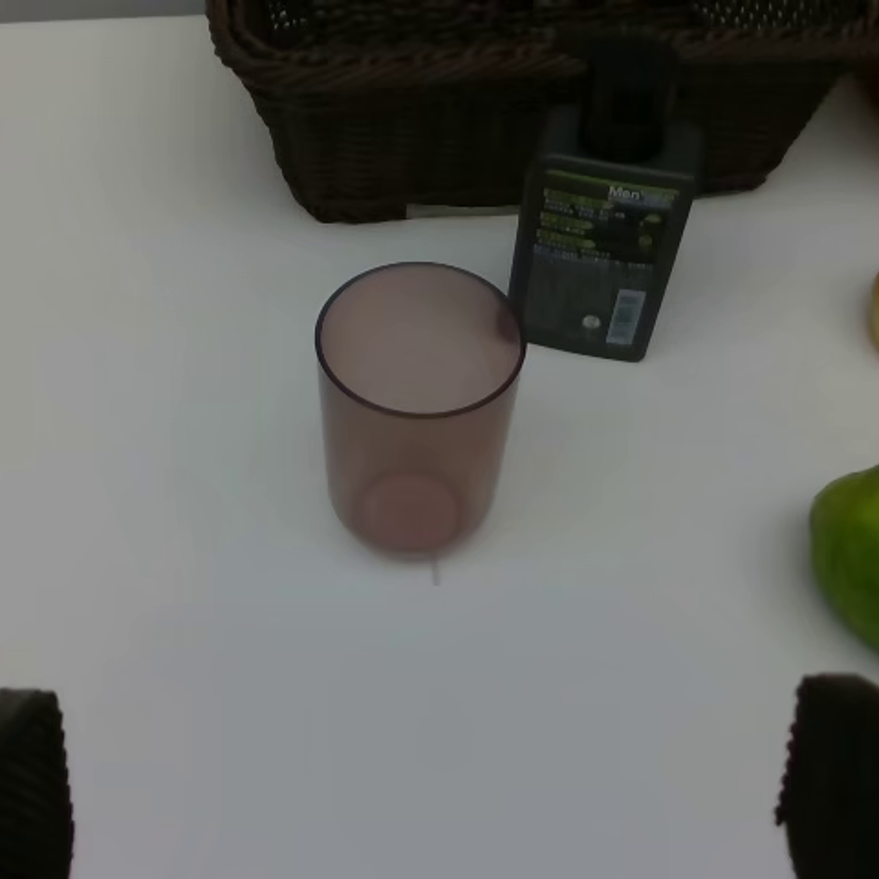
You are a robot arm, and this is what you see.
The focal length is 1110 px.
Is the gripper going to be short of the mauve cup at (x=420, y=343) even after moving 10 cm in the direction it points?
Yes
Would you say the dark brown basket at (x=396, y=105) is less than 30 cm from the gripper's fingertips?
No
